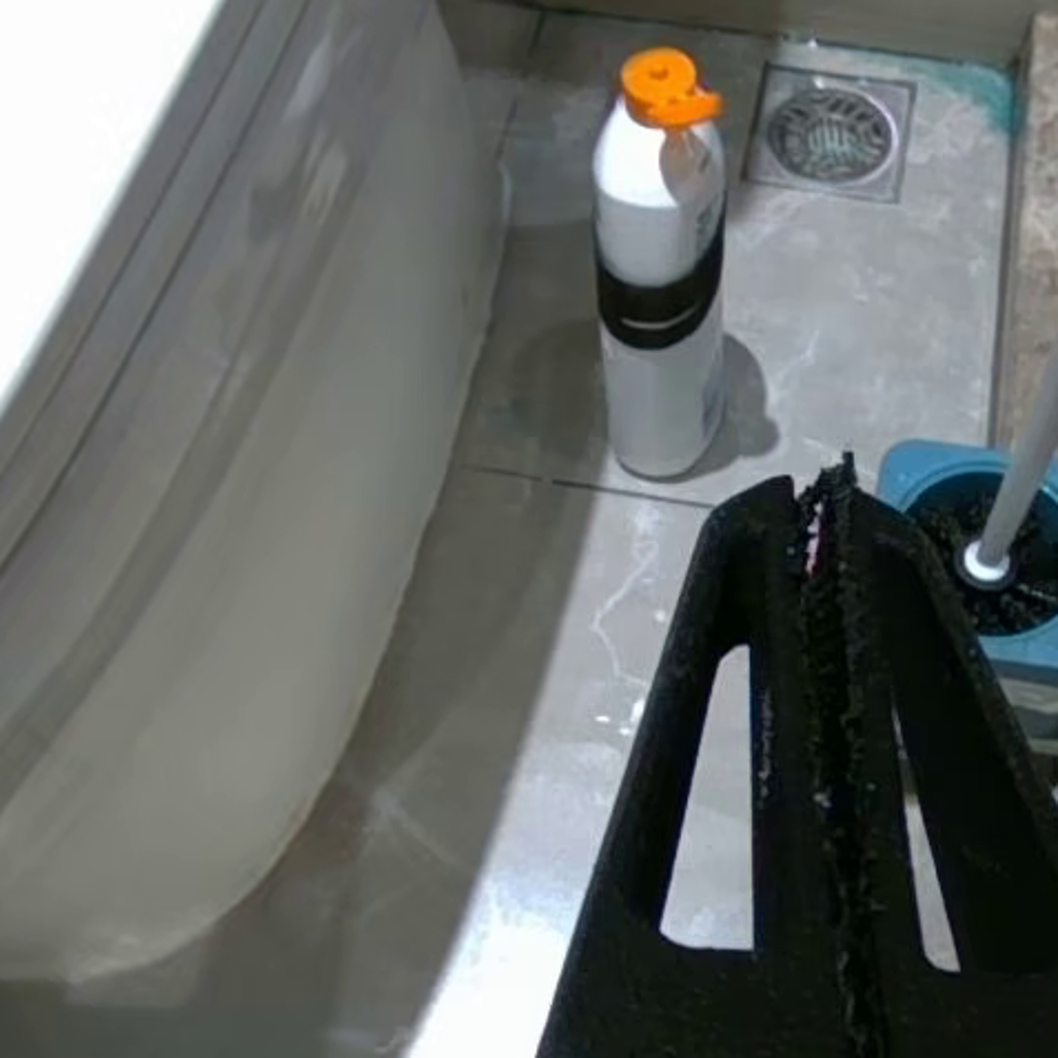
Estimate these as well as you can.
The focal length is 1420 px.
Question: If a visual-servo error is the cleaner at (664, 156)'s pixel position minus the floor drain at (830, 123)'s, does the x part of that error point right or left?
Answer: Left

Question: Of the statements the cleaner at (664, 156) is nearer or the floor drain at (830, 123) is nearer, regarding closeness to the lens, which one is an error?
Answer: The floor drain is nearer

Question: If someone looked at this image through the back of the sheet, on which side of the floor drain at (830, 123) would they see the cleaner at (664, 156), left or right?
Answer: Right

